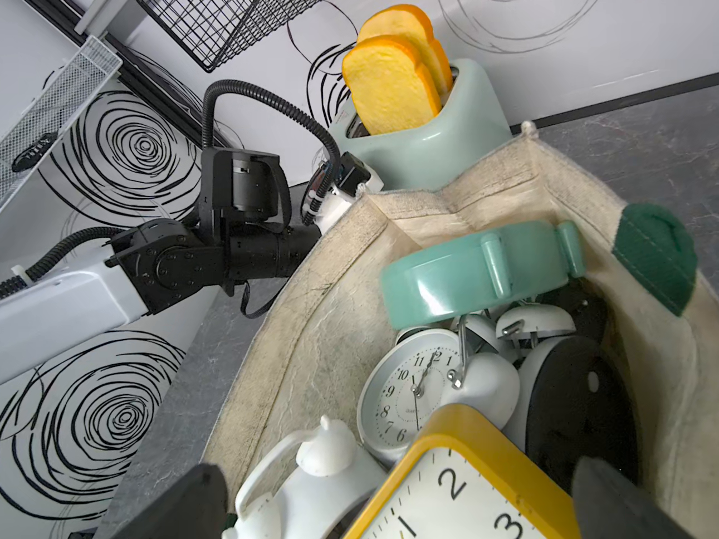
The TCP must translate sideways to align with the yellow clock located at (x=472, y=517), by 1 inch to the right.
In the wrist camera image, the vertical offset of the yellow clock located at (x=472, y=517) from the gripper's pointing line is 3 inches down.
